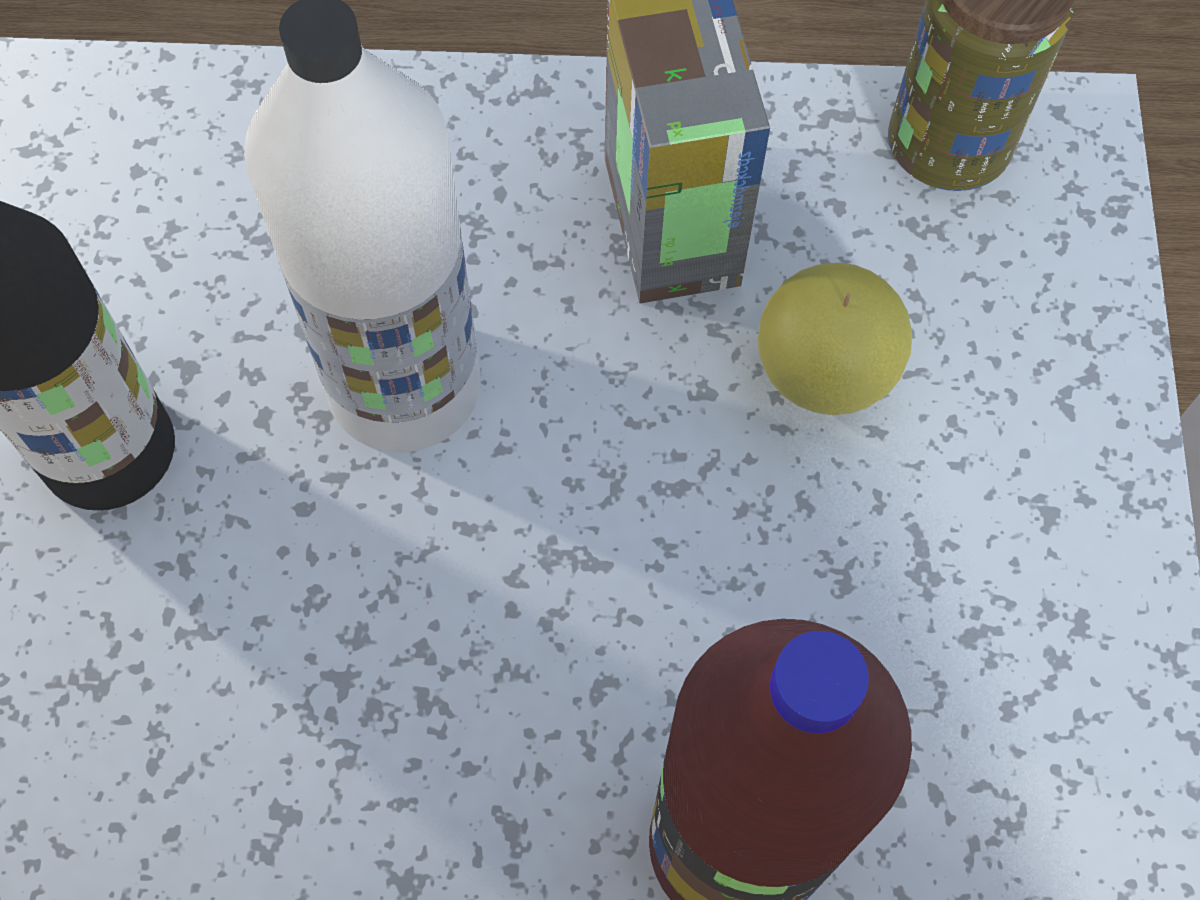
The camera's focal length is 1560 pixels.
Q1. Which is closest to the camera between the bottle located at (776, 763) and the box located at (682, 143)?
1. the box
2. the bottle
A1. 2

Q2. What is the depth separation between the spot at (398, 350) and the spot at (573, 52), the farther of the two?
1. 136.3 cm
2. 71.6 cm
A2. 1

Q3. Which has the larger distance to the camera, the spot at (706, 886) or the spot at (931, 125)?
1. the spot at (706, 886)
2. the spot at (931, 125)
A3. 2

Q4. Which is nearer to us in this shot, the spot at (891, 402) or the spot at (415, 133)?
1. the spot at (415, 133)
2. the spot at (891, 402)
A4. 1

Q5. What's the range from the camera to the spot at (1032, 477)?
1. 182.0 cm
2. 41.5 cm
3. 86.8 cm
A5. 3

